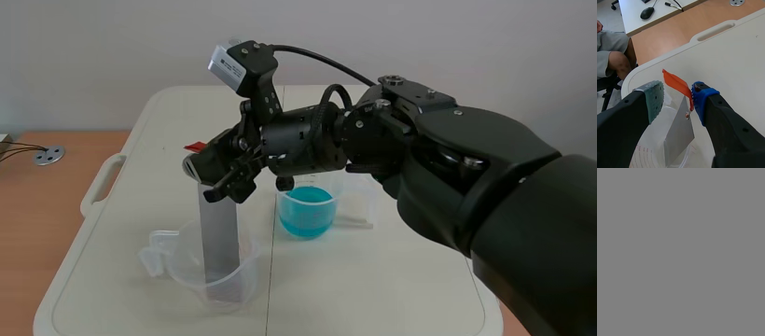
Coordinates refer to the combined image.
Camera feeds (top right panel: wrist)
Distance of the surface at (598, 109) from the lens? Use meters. Roughly 1.478 meters from the viewpoint.
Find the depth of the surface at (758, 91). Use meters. Depth: 0.242 meters.
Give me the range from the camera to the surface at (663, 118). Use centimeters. Roughly 27.3 centimeters.
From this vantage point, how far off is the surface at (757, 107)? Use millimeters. Maybe 230 millimeters.
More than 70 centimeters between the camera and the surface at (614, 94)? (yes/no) yes
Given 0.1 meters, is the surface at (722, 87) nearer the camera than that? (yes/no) no
